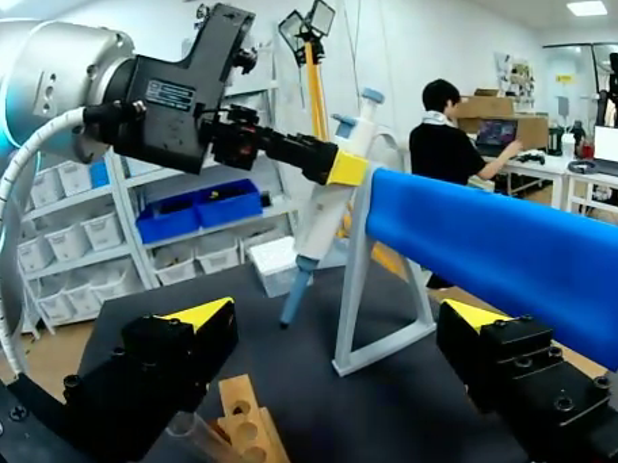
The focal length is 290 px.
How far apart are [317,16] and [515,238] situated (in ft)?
5.75

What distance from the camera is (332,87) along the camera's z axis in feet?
7.52

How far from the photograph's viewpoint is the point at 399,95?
2.54 metres

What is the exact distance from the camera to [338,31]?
2.13m

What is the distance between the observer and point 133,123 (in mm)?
138

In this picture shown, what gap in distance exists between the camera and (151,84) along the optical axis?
0.442 ft

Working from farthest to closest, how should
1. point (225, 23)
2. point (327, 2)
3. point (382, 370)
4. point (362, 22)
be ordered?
point (362, 22), point (327, 2), point (382, 370), point (225, 23)

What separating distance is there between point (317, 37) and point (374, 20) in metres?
1.21

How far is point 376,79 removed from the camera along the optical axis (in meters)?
2.41

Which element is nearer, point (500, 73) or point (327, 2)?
point (327, 2)

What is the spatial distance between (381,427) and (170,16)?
2668mm

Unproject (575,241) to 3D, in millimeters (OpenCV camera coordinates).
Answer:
(131, 10, 96)

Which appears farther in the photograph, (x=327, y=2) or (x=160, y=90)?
(x=327, y=2)

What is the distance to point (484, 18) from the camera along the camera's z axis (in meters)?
2.56

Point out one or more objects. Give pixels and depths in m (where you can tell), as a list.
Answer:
- clear test tube (195, 437)
- pipette (321, 218): 0.228 m

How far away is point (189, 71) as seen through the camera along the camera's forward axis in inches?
5.46

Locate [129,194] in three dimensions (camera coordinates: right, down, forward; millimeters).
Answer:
(-1210, -213, 1633)
